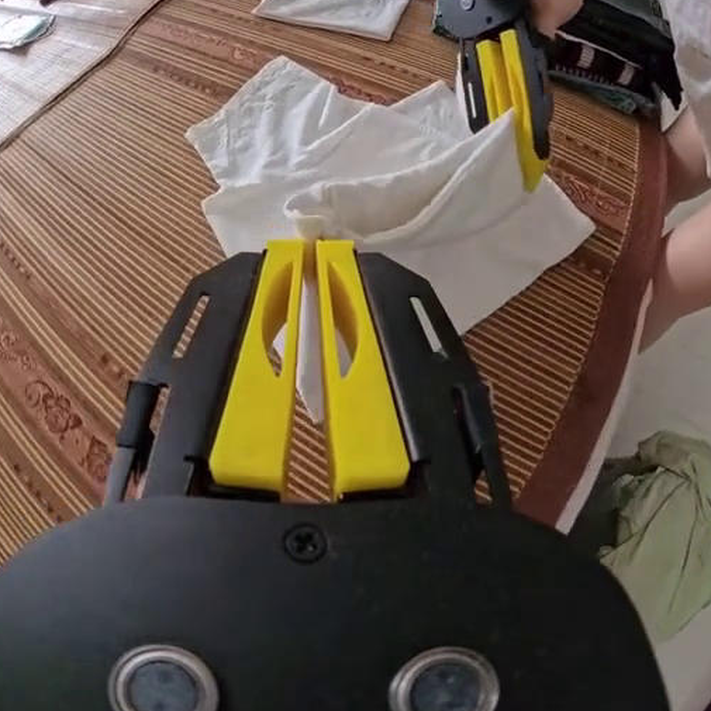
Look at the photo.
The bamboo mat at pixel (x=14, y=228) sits 49.5 cm from the camera.
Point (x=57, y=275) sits 48.9 cm from the camera.
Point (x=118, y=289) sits 49.7 cm from the camera.
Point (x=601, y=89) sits 58.6 cm from the camera.
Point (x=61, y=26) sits 60.2 cm from the camera.
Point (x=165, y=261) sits 51.1 cm from the camera.
